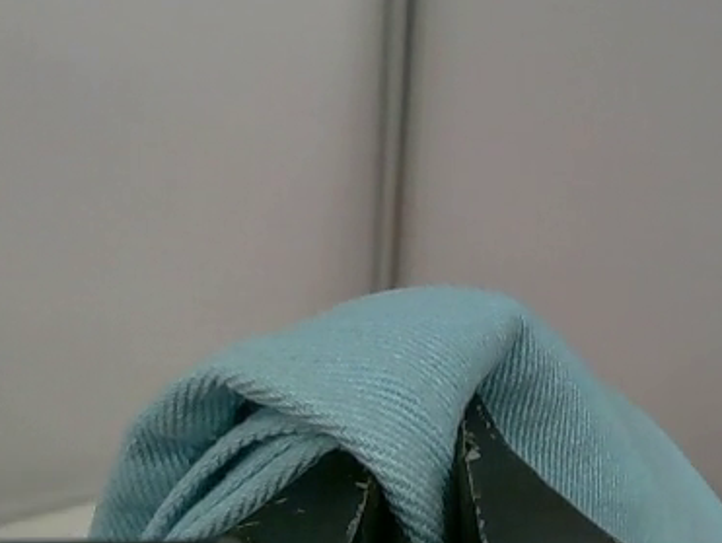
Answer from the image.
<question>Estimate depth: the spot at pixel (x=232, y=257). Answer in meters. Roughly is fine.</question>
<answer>The camera is 0.75 m from the spot at pixel (x=232, y=257).</answer>
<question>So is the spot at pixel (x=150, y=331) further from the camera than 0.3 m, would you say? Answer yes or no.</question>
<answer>yes</answer>
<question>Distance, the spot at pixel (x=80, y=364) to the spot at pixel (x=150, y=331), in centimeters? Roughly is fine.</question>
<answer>Somewhere around 7 cm.</answer>
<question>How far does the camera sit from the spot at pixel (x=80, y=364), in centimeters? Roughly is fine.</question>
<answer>74 cm from the camera.</answer>
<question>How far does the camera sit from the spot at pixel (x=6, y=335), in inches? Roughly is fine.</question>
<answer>Looks like 28 in.</answer>
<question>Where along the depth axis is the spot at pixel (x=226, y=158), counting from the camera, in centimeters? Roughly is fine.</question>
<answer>Roughly 70 cm from the viewpoint.</answer>
